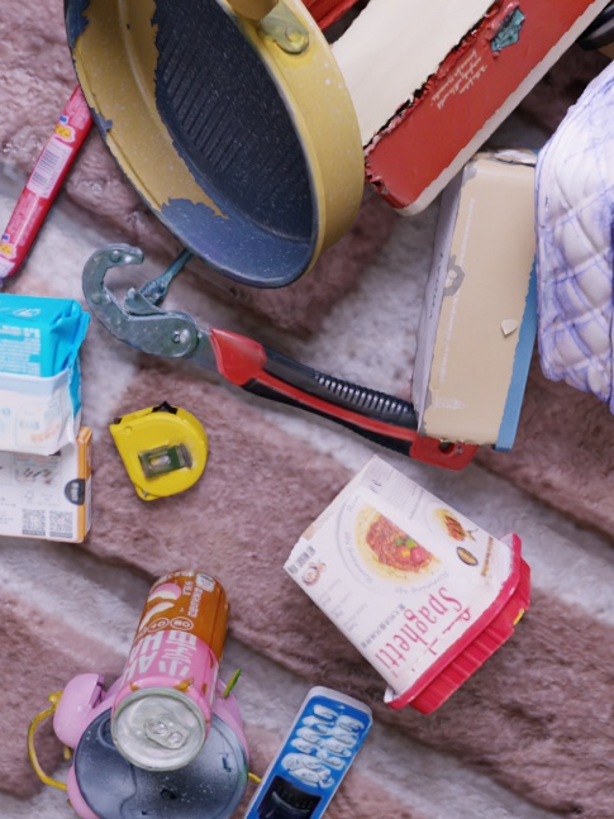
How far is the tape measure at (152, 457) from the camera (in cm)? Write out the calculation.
Endpoints: (147, 407), (181, 492)
Real size: about 5.9 cm
Size in pixels = sqrt((181 - 147)^2 + (492 - 407)^2) = 92 px
Focal length: about 1160 px
Depth = focal length * real size / size in pixels = 1160 * 5.9 / 92 = 74.4 cm
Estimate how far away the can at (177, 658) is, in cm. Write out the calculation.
Endpoints: (195, 570), (148, 770)
Real size: about 12.8 cm
Size in pixels = sqrt((195 - 148)^2 + (770 - 570)^2) = 205 px
Depth = focal length * real size / size in pixels = 1160 * 12.8 / 205 = 72.4 cm
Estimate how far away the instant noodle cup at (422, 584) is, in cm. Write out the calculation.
Endpoints: (329, 504), (491, 654)
Real size: about 13.8 cm
Size in pixels = sqrt((491 - 329)^2 + (654 - 504)^2) = 221 px
Depth = focal length * real size / size in pixels = 1160 * 13.8 / 221 = 72.4 cm
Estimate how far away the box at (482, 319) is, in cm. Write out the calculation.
Endpoints: (507, 150), (458, 443)
Real size: about 17.3 cm
Size in pixels = sqrt((507 - 458)^2 + (443 - 150)^2) = 297 px
Depth = focal length * real size / size in pixels = 1160 * 17.3 / 297 = 67.6 cm
